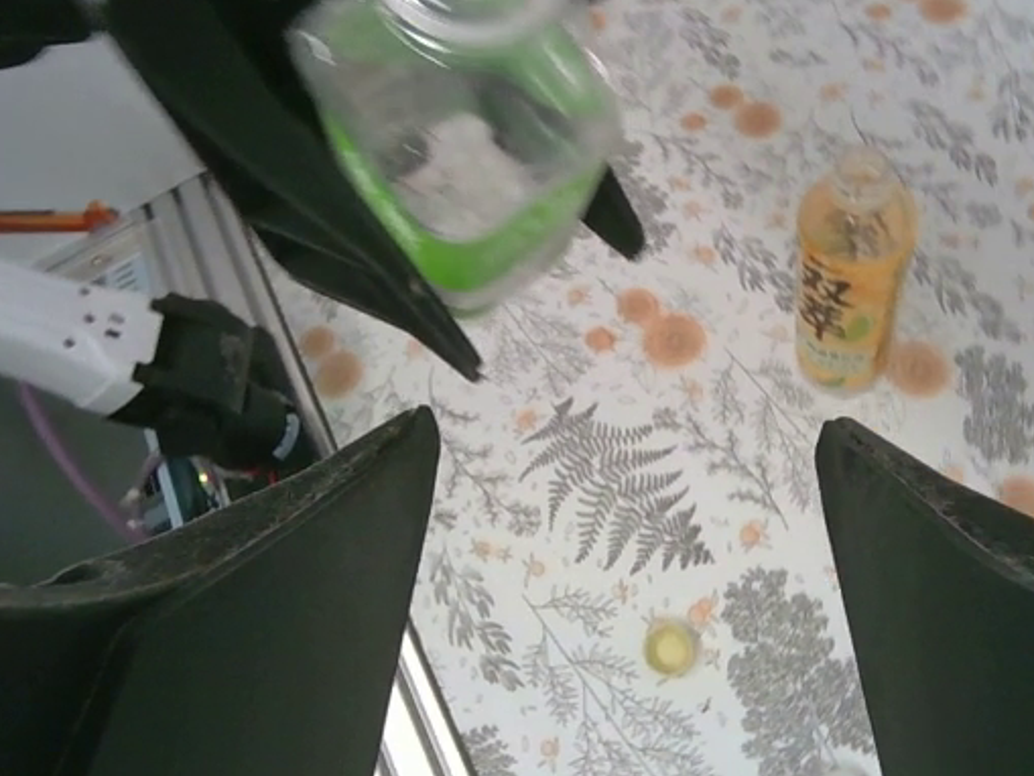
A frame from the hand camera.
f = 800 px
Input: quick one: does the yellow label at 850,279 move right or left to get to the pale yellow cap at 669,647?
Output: left
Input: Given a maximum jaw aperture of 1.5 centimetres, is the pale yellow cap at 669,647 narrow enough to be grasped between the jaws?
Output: no
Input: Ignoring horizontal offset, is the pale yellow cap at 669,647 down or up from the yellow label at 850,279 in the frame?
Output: down
